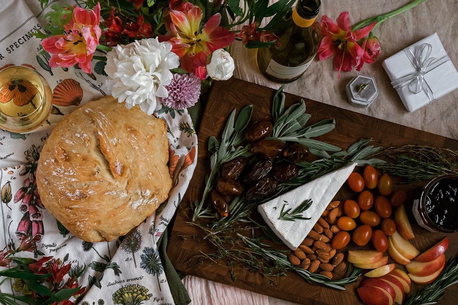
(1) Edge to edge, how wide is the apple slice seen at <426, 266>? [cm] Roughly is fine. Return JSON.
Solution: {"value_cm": 2}
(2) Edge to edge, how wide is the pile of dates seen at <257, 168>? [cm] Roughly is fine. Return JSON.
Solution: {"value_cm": 10}
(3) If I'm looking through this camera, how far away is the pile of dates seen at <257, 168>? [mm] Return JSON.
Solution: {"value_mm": 743}
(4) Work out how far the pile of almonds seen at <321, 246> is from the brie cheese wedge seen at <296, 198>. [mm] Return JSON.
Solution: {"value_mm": 85}
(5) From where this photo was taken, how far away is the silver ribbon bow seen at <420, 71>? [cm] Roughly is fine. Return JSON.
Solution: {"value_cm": 80}
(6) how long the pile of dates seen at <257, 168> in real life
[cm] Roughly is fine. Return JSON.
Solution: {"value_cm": 15}
